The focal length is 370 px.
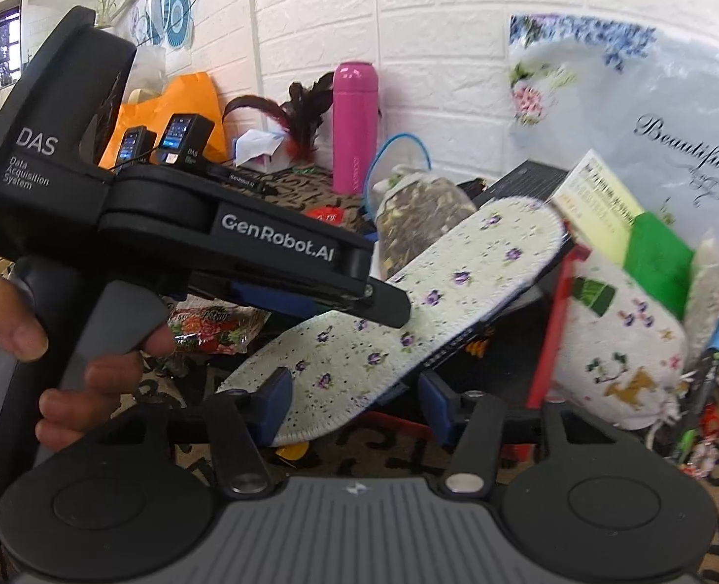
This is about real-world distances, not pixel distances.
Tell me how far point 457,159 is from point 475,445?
0.457 metres

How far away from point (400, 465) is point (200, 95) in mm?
895

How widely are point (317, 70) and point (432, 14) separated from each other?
0.248 m

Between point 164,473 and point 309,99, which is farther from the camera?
point 309,99

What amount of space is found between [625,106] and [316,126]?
0.462 m

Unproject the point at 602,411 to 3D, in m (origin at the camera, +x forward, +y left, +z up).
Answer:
(0.149, -0.123, -0.061)

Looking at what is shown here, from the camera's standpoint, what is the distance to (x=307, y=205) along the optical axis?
1.509ft

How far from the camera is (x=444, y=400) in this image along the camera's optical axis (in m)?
0.097

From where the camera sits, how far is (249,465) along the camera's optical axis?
0.061 meters

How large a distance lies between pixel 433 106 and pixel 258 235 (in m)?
0.438

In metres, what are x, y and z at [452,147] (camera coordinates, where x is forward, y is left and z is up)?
(0.457, -0.125, 0.195)

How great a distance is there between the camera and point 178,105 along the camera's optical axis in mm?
707

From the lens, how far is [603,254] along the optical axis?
7.35 inches

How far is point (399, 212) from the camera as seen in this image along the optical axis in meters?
0.216

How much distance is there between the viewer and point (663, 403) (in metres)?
0.137

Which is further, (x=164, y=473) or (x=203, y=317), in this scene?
(x=203, y=317)

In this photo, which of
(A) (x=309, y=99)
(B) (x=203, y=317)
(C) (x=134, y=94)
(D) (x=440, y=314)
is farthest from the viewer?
(C) (x=134, y=94)

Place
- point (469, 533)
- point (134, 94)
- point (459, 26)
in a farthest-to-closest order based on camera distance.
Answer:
1. point (134, 94)
2. point (459, 26)
3. point (469, 533)

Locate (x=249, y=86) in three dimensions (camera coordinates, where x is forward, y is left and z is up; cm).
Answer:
(69.5, 24.4, 45.4)

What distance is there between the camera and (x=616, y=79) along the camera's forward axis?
253 mm

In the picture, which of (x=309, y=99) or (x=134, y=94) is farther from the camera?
(x=134, y=94)

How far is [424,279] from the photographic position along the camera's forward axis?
0.184 metres

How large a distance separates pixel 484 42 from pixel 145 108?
78.9 centimetres
